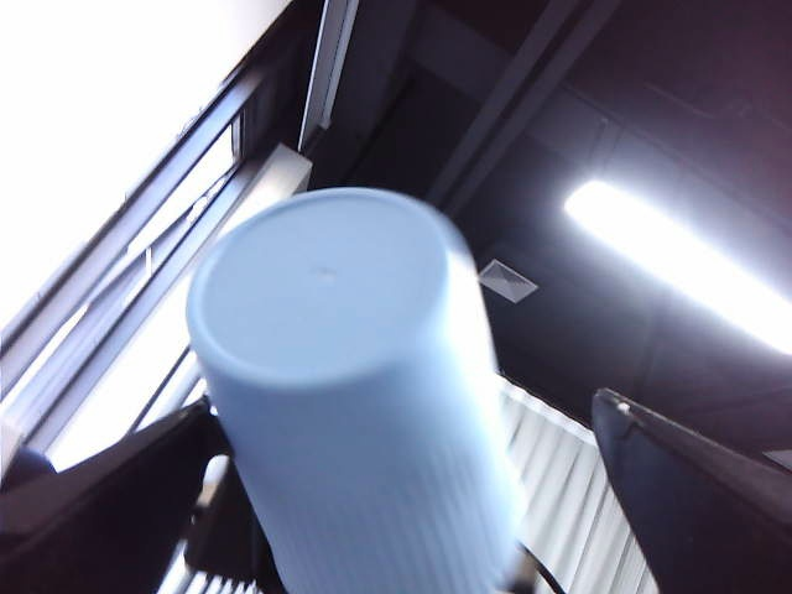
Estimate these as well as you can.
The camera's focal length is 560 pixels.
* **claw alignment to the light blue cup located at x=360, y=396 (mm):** left: 8, then up: 24
